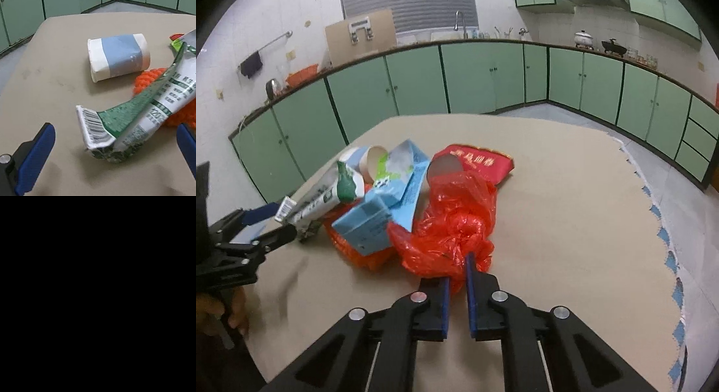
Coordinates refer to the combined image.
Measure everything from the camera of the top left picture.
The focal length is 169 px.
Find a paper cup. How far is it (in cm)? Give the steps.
Location: (119, 57)
Edge pixels: (89, 61), (149, 53)
Span in pixels = sqrt((149 - 89)**2 + (61 - 53)**2) = 61 px
Physical span ~ 7.3 cm
Distance = focal length * physical span / span in pixels = 169 * 7.3 / 61 = 20.2 cm
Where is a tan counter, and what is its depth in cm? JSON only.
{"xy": [60, 76], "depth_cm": 22.1}
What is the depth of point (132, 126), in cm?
11.9
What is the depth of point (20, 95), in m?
0.193
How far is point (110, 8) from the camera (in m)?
2.146
